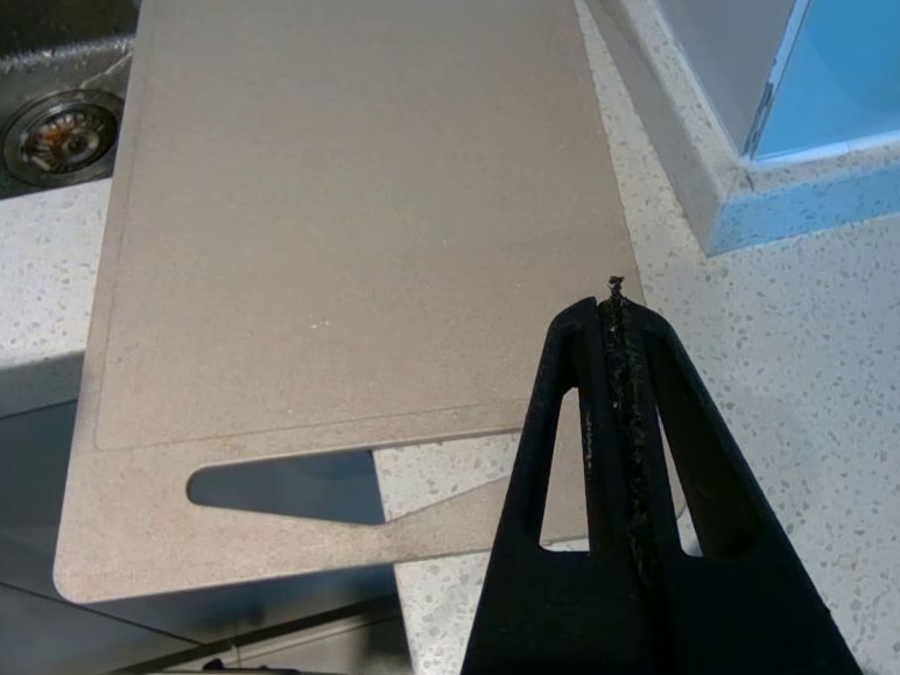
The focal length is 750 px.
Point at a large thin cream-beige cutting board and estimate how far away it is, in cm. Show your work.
Location: (365, 209)
Edges: (98, 284), (628, 240)
Size in the image = √((628 - 98)² + (284 - 240)²) = 532 px
Physical size ≈ 24.9 cm
Depth = focal length · physical size / size in the image = 750 · 24.9 / 532 = 35.1 cm
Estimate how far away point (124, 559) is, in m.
0.286
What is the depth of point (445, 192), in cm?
36.1
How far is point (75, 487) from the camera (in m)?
0.300
